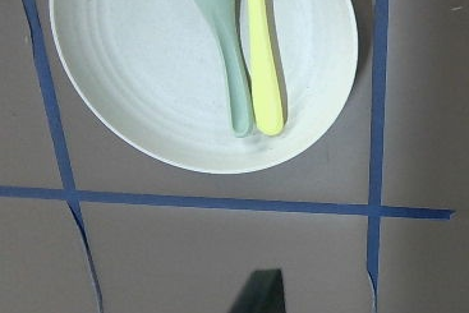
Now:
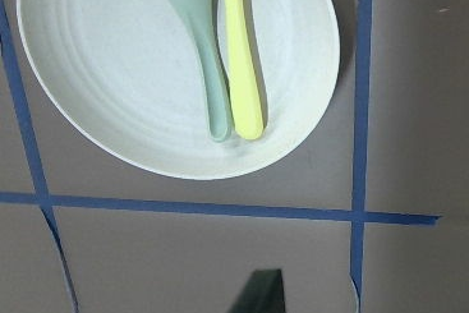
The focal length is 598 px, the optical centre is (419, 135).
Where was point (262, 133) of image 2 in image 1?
[282, 129]
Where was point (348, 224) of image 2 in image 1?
[365, 218]
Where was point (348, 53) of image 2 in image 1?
[365, 51]
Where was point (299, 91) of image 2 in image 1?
[318, 87]
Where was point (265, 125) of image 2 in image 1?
[285, 121]
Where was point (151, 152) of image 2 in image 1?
[176, 147]
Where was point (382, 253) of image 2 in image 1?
[398, 247]
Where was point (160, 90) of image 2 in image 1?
[184, 87]
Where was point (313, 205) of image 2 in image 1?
[331, 199]
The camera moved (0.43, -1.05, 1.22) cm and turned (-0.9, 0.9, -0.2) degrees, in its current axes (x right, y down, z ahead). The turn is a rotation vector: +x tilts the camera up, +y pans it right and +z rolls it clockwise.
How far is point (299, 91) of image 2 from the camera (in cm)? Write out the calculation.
Same point in image 1: (318, 87)
Lens distortion: small
Without the rotation = (318, 87) rotated by (0.9, -0.9, 0.2) degrees = (308, 77)
Shift in y = 77 - 91 = -14 px
Pixels from centre = 77 - 135 = -58 px
Depth = (focal length * move down - pixels from centre * move ahead) / shift = (598 * (-1.05) - (-58) * 1.22) / (-14) = (-627.9 - (-70.76)) / (-14) = -557.14 / (-14) = 39.8 cm
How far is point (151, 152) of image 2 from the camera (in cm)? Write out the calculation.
Same point in image 1: (176, 147)
Lens distortion: small
Without the rotation = (176, 147) rotated by (0.9, -0.9, 0.2) degrees = (165, 137)
Shift in y = 137 - 152 = -15 px
Pixels from centre = 137 - 135 = 2 px
Depth = (focal length * move down - pixels from centre * move ahead) / shift = (598 * (-1.05) - 2 * 1.22) / (-15) = (-627.9 - 2.44) / (-15) = -630.34 / (-15) = 42.0 cm
